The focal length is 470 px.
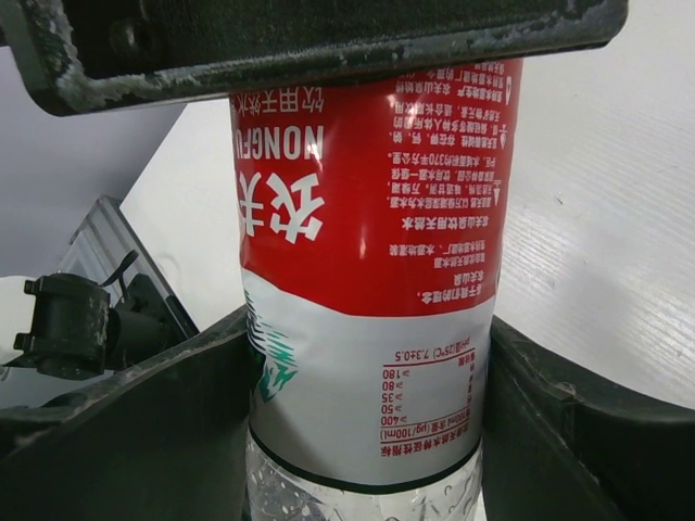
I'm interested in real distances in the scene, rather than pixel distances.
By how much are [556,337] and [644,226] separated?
92 mm

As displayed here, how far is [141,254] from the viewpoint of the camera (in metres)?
0.608

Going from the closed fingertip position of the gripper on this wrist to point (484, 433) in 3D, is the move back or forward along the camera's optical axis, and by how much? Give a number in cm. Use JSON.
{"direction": "back", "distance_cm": 2.9}

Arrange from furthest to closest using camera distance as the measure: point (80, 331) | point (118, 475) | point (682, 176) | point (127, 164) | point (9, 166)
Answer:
1. point (127, 164)
2. point (9, 166)
3. point (80, 331)
4. point (682, 176)
5. point (118, 475)

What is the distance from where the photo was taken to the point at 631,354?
0.279 m

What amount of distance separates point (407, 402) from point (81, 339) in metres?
0.414

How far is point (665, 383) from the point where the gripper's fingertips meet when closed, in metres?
0.223

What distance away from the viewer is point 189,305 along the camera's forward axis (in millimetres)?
532

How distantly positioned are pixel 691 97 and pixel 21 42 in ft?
1.213

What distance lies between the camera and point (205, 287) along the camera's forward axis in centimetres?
52.4

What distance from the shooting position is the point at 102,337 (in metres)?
0.450

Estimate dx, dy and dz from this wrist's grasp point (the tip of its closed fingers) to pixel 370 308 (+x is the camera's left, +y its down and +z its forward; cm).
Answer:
(0.1, -0.8, -6.0)

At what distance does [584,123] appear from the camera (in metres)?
0.335

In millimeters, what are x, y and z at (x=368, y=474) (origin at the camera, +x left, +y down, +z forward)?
(-5, 45, 97)

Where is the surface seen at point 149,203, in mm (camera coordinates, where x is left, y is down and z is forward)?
(263, -76, 637)

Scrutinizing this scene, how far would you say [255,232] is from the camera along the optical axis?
0.098 metres

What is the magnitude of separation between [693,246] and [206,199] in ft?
1.586

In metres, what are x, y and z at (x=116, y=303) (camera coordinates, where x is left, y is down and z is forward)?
(0.286, 0.054, 0.597)

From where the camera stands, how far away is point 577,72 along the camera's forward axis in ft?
1.146

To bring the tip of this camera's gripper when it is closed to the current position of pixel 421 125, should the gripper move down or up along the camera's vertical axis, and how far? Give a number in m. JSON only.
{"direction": "up", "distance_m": 0.041}

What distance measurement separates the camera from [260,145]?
0.300 feet

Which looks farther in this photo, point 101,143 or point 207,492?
point 101,143

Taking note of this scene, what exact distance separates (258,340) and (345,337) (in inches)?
0.92

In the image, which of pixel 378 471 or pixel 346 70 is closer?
pixel 346 70

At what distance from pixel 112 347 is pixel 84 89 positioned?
0.459 m

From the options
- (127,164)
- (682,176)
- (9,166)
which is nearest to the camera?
(682,176)

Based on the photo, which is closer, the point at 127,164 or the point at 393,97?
the point at 393,97
